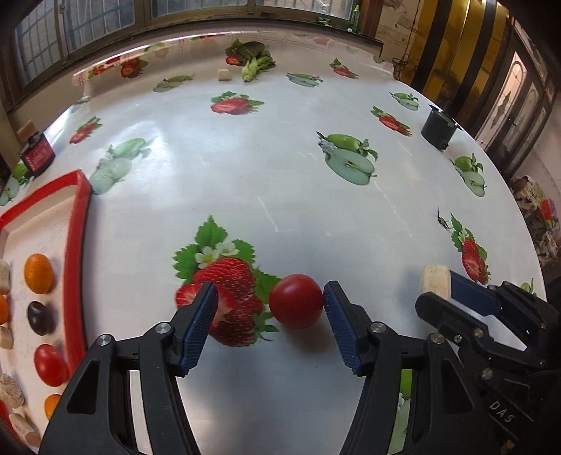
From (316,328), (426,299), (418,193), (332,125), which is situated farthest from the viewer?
(332,125)

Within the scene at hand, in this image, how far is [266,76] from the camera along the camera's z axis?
349mm

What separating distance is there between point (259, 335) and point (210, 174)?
0.142 m

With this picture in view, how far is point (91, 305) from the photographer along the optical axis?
115 millimetres

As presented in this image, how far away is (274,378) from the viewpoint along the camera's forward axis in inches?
4.23

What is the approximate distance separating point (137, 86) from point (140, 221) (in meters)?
0.397

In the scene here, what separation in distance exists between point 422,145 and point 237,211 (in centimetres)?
32.3

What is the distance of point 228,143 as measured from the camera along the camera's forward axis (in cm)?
21.5

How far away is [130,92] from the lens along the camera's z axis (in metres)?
0.316

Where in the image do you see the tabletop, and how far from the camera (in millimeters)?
(245,168), 195 millimeters

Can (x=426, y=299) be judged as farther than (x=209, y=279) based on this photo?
No

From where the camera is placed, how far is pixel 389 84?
1.411 feet

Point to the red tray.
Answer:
(75,252)

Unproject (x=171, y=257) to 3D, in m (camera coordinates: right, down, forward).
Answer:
(-0.070, 0.020, 0.144)

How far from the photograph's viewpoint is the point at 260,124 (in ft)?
0.786

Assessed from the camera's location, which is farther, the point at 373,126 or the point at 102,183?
the point at 373,126

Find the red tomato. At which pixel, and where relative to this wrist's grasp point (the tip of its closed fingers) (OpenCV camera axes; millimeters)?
[296, 301], offset (15, 3, -22)

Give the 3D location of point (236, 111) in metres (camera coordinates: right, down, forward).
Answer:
(-0.044, -0.158, 0.256)

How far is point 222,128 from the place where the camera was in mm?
231

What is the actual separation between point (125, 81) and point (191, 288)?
1.751ft
